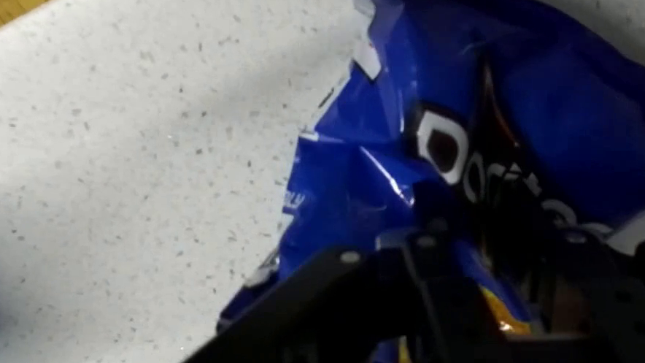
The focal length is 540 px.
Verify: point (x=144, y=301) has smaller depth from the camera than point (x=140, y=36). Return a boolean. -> False
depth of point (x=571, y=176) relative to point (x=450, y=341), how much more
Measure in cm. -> 5.8 centimeters
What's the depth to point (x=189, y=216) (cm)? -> 23.0 centimeters
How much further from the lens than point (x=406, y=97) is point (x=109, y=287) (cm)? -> 11.1 centimeters
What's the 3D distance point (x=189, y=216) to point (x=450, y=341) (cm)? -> 16.3 centimeters
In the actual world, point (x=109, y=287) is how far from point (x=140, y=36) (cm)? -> 11.7 centimeters
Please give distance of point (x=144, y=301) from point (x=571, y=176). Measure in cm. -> 19.3 centimeters
